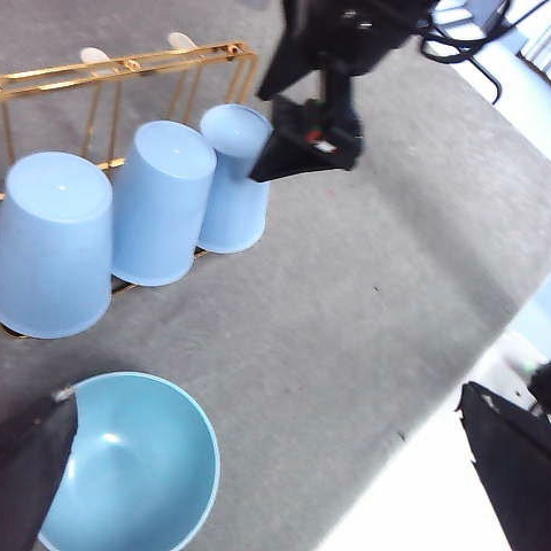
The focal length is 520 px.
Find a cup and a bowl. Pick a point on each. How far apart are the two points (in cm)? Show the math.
Cup: pixel (48, 278), depth: about 31.9 cm
Bowl: pixel (138, 488), depth: about 36.4 cm
Offset in the image plane: about 15.3 cm
Depth offset = 36.4 - 31.9 = 4.5 cm
Straight-line distance = sqrt(offset in the image plane^2 + depth offset^2) = sqrt(15.3^2 + 4.5^2) = 15.9 cm
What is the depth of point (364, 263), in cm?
59.4
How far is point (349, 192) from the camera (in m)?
0.654
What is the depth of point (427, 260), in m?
0.639
